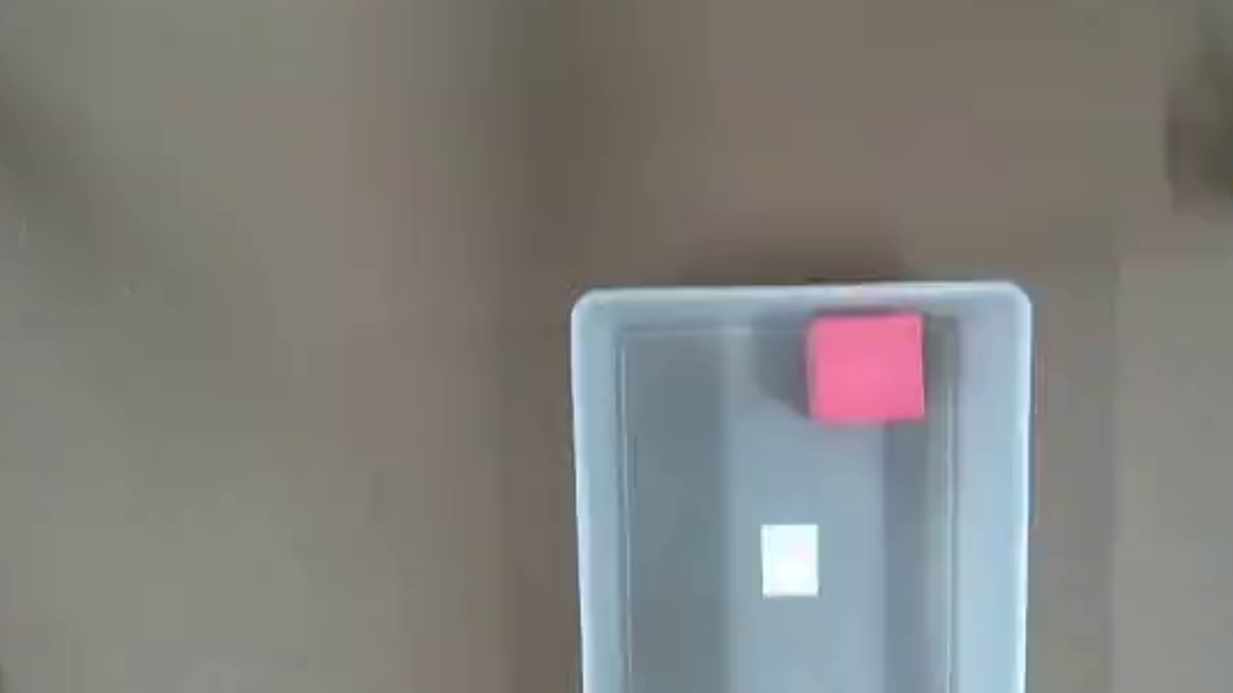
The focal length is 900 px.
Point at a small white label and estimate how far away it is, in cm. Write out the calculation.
Location: (787, 544)
Edge pixels: (789, 526), (789, 595)
Apparent size = 595 - 526 = 69 px
Physical size ~ 4.5 cm
Depth = focal length * physical size / apparent size = 900 * 4.5 / 69 = 58.7 cm
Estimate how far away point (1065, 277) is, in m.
0.552
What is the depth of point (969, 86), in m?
0.545
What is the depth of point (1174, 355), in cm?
55.2
